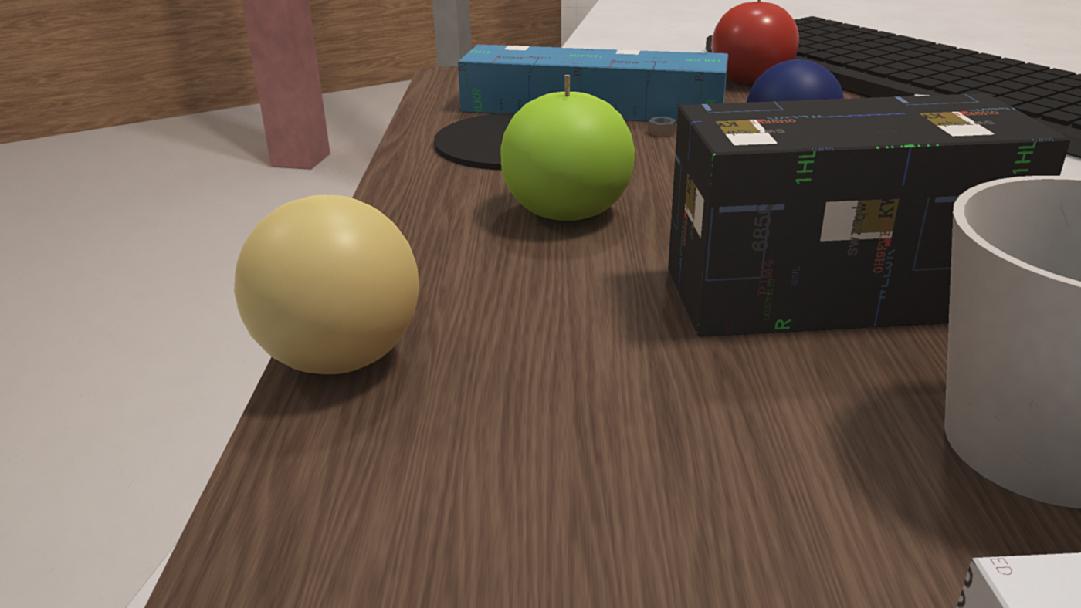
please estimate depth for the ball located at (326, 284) approximately 29.3 centimeters
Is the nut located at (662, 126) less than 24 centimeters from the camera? no
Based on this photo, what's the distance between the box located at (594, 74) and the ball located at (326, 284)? approximately 34.4 centimeters
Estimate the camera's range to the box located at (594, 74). approximately 58.5 centimeters
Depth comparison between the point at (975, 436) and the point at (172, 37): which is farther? the point at (172, 37)
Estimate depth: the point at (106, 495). approximately 117.2 centimeters
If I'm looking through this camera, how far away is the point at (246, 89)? approximately 270.6 centimeters
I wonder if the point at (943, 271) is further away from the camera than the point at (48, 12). no
